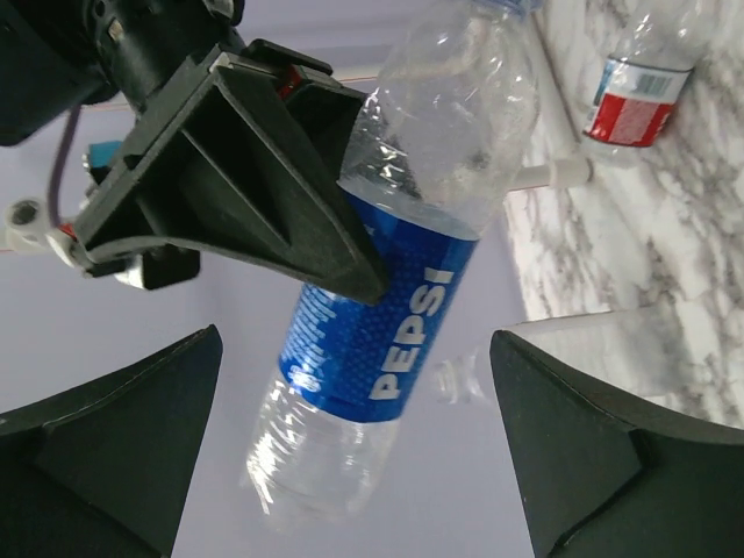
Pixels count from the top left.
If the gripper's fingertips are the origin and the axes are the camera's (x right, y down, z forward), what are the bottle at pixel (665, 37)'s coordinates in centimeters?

(23.5, -21.3, 20.6)

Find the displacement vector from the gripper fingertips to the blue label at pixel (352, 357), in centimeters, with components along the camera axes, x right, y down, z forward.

(-0.1, 0.6, 0.7)

